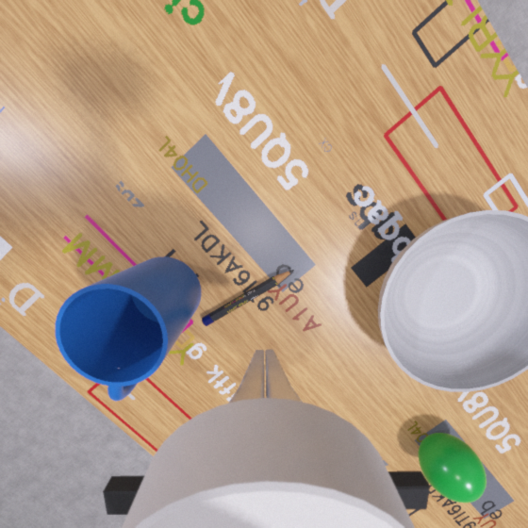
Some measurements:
From the wrist cam's point of view, where is the bowl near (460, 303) relative to the gripper's aim, horizontally and vertically? [centimetres] Use signs: + is right and down.
Answer:
[+20, -1]
find the forward offset of the mug from the fingertips along the approach axis
[centimetres]
Answer:
5
How far away along the pointing direction is the pencil from the gripper fingertips? [centimetres]
Answer:
7
Check: the mug lies to the left of the end effector?
Answer:
Yes
